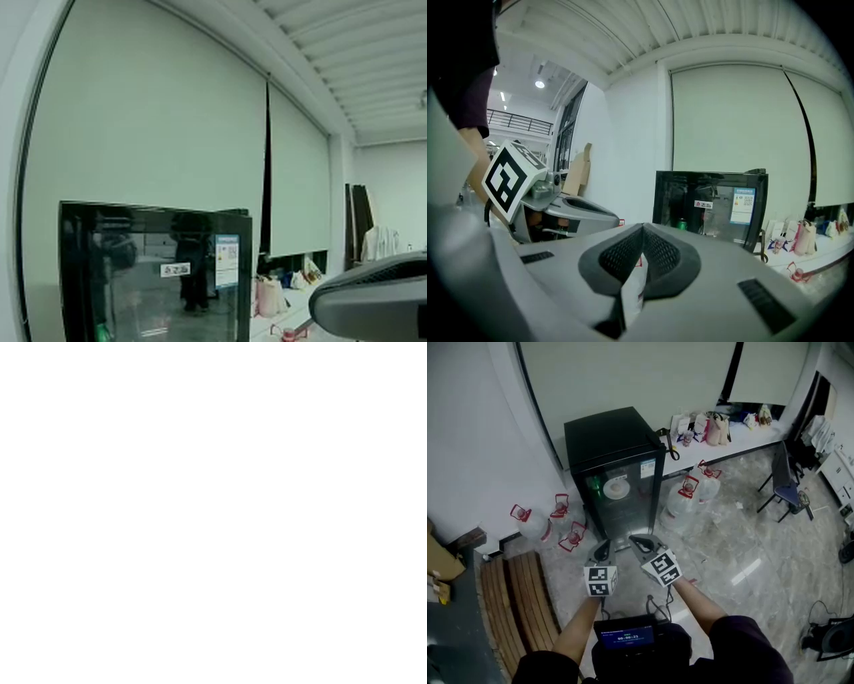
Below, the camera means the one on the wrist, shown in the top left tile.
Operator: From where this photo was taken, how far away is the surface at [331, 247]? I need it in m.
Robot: Approx. 3.037 meters
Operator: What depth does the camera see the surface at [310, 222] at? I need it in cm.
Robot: Approx. 259.8 centimeters
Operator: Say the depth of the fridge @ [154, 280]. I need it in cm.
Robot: Approx. 32.4 centimeters
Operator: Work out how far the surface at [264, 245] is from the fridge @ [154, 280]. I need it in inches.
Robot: Approx. 68.3 inches
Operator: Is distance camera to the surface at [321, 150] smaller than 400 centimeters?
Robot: Yes
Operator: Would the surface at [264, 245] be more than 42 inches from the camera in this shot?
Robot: Yes
